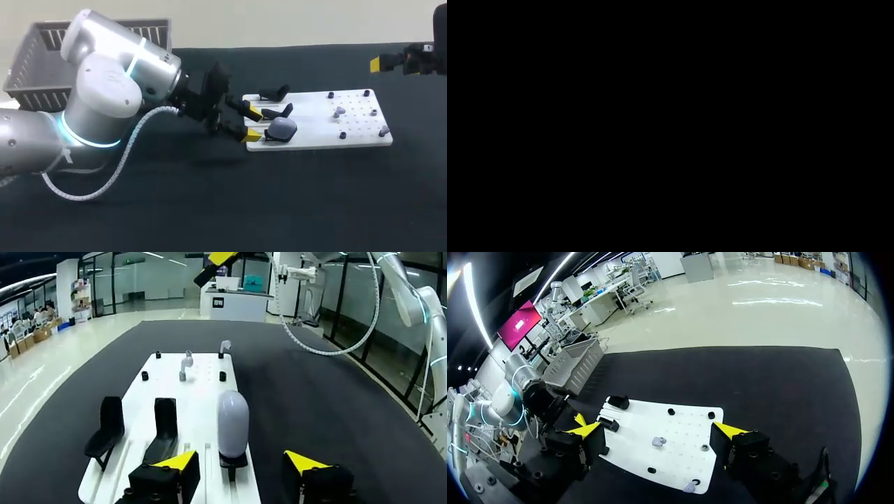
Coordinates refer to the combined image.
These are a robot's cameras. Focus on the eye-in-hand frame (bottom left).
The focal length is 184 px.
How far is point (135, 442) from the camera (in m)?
0.152
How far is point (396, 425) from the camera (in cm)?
21.4
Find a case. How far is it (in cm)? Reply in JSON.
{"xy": [233, 421], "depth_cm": 11.9}
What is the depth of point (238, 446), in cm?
12.4
